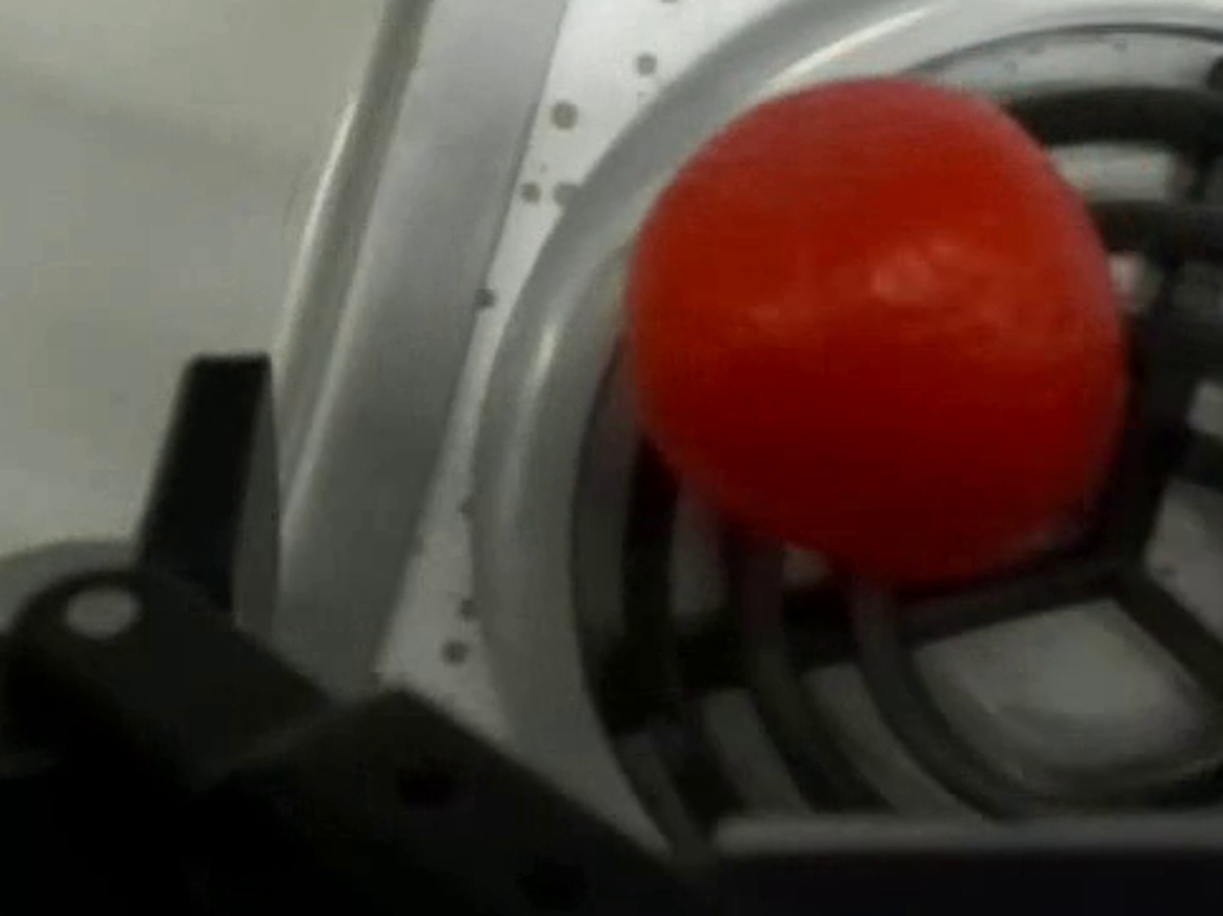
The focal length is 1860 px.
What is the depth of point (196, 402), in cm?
14.4
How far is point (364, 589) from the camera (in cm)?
21.7
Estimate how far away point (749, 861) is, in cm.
9.5
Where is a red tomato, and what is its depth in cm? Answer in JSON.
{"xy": [874, 290], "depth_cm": 16.8}
